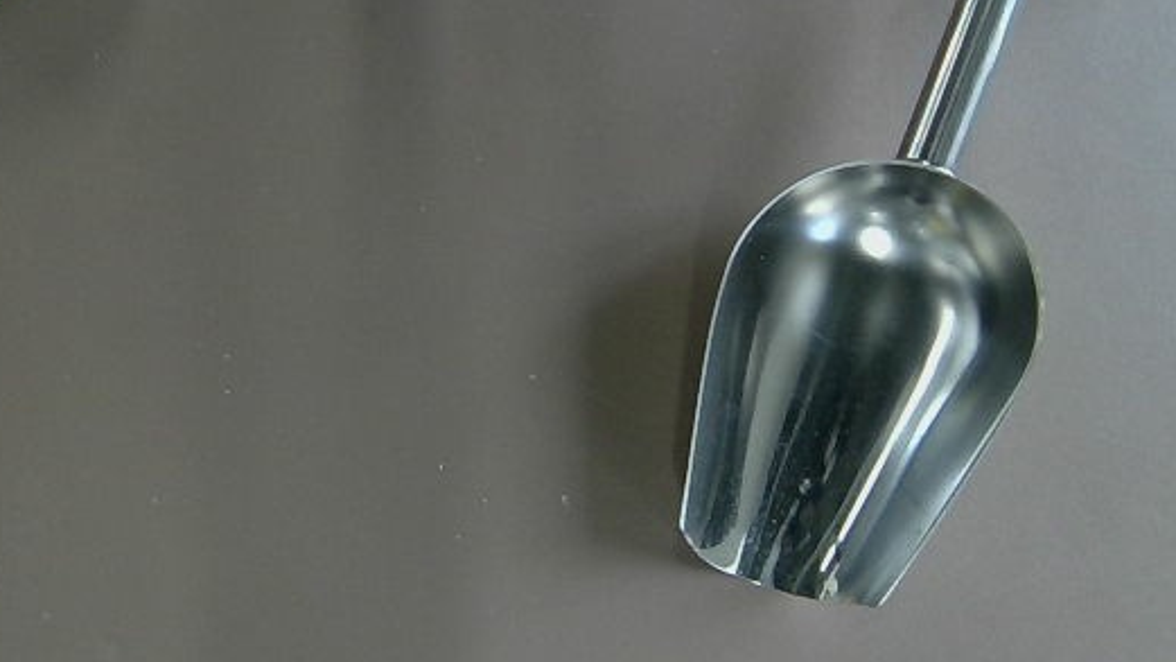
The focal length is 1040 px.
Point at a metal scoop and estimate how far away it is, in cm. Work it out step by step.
Pixel: (872, 331)
Opposite edges: (804, 181), (1036, 297)
Apparent size = sqrt((1036 - 804)**2 + (297 - 181)**2) = 259 px
Real size ~ 8.0 cm
Depth = focal length * real size / apparent size = 1040 * 8.0 / 259 = 32.1 cm
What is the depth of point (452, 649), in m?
0.355
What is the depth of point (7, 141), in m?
0.369
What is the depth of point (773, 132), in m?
0.368
